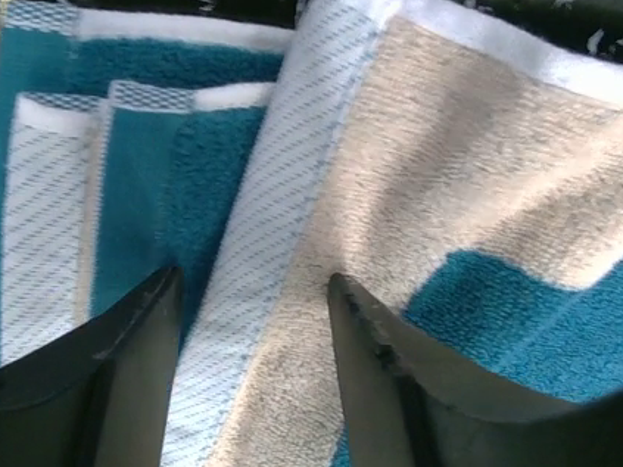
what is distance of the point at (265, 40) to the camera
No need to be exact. 13 cm.
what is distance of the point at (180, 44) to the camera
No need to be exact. 12 cm.
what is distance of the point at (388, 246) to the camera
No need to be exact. 15 cm.
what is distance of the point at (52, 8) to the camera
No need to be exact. 12 cm.
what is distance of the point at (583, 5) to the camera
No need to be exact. 15 cm.
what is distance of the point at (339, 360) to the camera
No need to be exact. 14 cm.
